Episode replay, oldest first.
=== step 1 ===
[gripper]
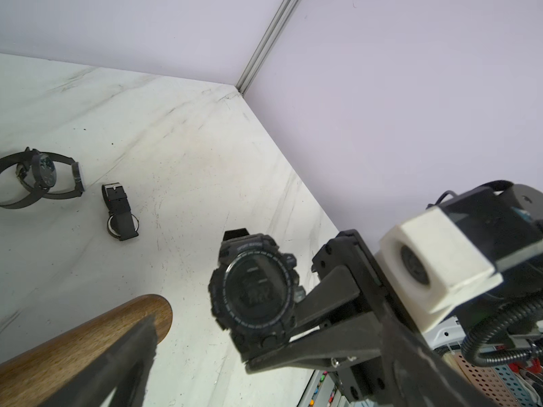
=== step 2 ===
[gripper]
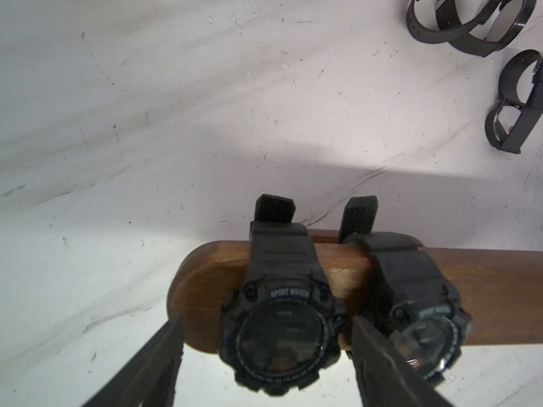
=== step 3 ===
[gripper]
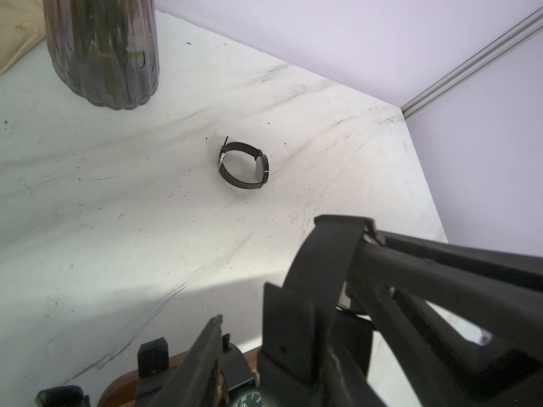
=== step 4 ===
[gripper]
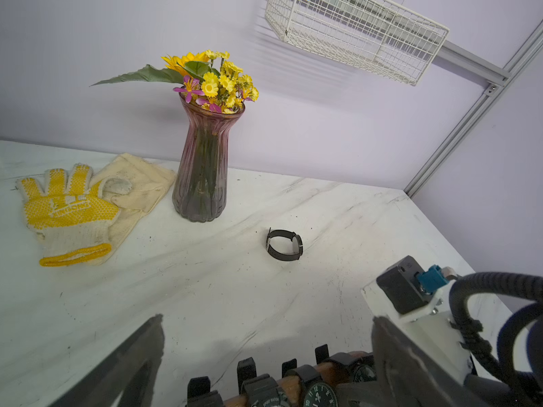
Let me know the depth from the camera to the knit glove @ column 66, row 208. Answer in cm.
34.9 centimetres from the camera.
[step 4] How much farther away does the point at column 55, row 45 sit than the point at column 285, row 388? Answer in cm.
I'd say 16.3 centimetres.
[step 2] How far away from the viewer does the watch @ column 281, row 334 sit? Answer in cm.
Roughly 8.7 centimetres.
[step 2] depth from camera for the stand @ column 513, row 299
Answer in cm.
Estimated at 12.4 centimetres.
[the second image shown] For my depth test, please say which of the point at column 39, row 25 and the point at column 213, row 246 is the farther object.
The point at column 39, row 25, it's more distant.
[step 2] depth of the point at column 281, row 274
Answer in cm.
8.5 centimetres.
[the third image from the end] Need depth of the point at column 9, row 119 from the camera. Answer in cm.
The depth is 16.3 centimetres.
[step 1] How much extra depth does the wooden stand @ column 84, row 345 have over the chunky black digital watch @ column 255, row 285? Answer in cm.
The gap is 6.7 centimetres.
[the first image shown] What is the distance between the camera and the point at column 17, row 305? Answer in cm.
It's roughly 24.3 centimetres from the lens.
